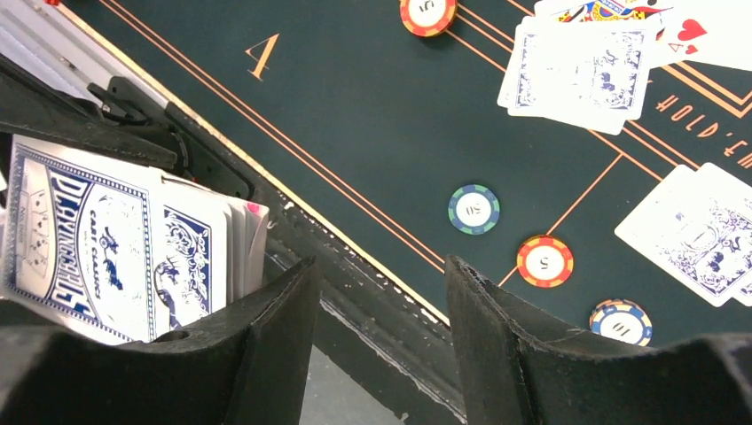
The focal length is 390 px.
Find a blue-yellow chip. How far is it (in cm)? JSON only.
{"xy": [621, 320], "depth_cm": 29.0}
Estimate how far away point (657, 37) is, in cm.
24.9
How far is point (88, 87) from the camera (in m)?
0.412
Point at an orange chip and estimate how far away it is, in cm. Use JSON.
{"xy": [544, 262], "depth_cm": 29.2}
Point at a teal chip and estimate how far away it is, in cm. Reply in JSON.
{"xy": [473, 209], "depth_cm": 30.5}
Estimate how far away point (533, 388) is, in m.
0.061
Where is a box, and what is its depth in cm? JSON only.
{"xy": [81, 239], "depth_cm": 11.7}
